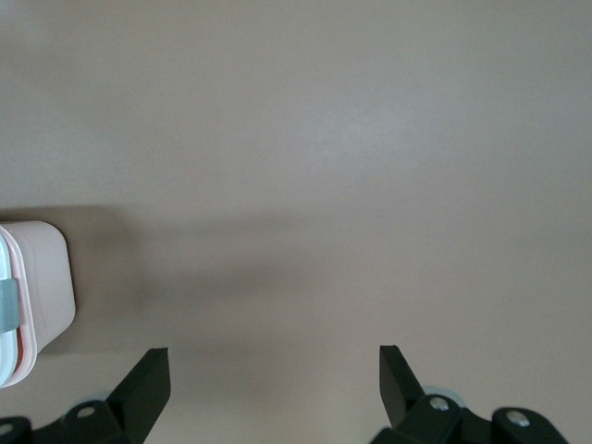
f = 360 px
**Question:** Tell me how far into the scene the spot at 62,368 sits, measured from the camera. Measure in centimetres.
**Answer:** From the viewpoint of this photo, the spot at 62,368 is 63.2cm away.

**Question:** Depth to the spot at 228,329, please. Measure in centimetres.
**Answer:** From where the picture was taken, the spot at 228,329 is about 61.5cm away.

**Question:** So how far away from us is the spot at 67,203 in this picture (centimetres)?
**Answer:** From the viewpoint of this photo, the spot at 67,203 is 58.7cm away.

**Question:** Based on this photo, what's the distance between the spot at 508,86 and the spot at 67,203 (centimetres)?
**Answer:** The vector from the spot at 508,86 to the spot at 67,203 has a length of 72.5cm.

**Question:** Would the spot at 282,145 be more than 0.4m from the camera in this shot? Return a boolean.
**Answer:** true

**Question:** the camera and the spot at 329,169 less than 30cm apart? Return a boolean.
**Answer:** false

